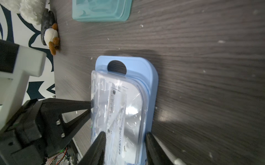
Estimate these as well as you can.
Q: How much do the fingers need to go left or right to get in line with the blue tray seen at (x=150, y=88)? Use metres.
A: right: 0.020 m
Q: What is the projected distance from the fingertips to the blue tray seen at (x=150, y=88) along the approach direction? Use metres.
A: 0.012 m
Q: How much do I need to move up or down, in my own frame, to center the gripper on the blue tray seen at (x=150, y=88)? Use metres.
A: up: 0.046 m
